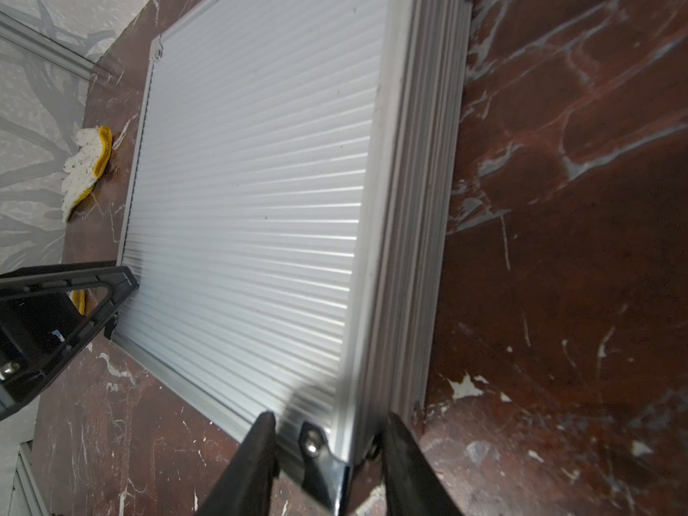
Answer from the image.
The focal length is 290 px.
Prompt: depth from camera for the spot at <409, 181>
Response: roughly 9.5 centimetres

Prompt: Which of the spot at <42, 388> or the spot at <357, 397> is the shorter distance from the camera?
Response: the spot at <357, 397>

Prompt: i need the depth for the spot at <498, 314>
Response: roughly 12.5 centimetres

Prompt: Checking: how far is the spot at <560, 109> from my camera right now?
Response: roughly 12.2 centimetres

